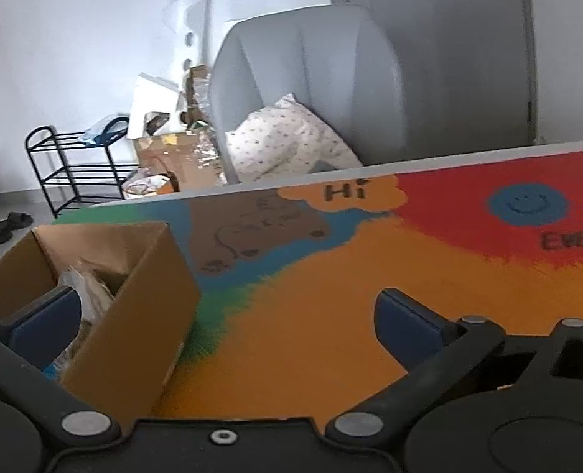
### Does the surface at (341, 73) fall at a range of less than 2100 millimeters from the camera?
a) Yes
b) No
a

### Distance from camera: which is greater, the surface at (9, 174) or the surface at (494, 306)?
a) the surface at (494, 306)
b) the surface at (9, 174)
b

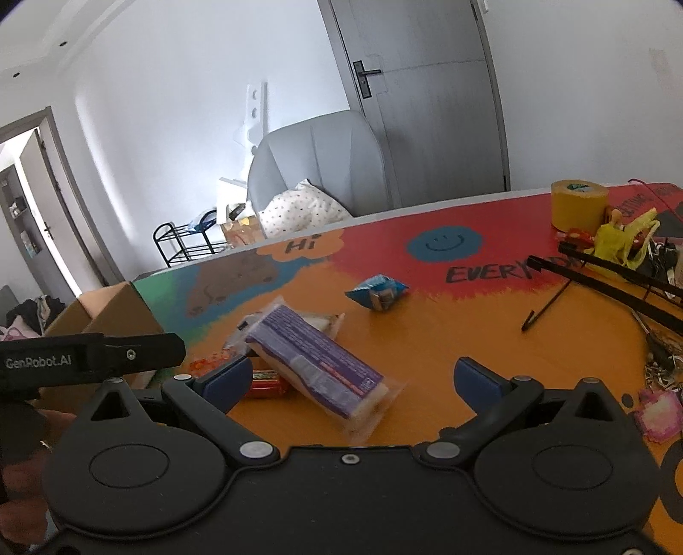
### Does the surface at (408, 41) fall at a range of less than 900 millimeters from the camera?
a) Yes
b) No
b

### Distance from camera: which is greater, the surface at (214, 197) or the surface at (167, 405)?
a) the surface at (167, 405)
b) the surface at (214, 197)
b

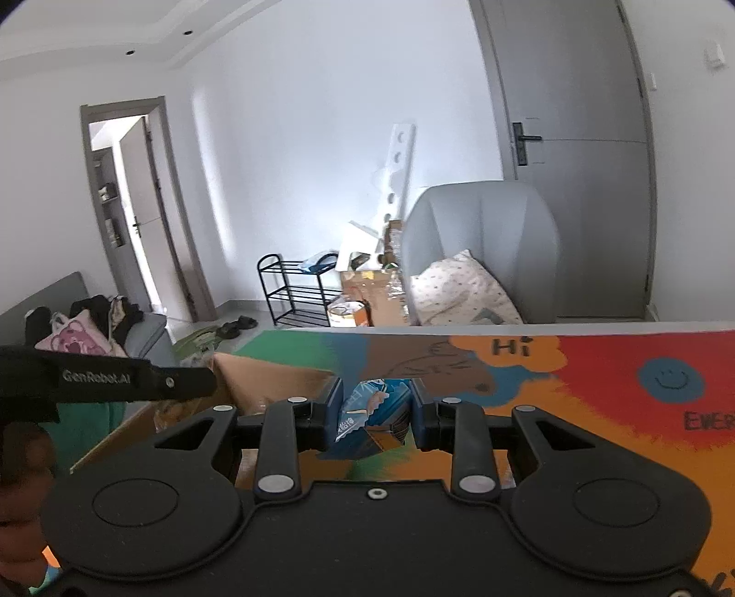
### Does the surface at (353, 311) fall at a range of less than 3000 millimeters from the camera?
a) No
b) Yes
b

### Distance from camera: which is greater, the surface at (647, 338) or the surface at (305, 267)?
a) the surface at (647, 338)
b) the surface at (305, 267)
b

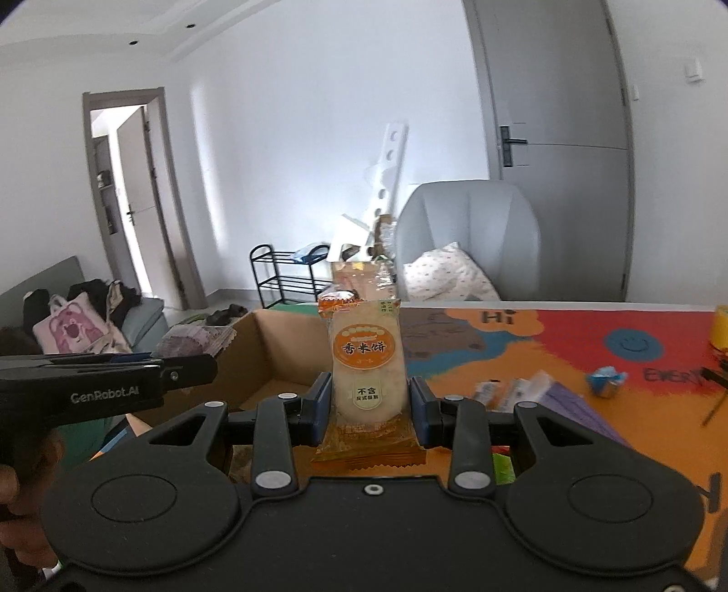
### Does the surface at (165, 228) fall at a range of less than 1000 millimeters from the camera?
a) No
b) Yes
a

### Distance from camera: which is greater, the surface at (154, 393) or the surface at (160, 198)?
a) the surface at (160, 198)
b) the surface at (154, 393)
a

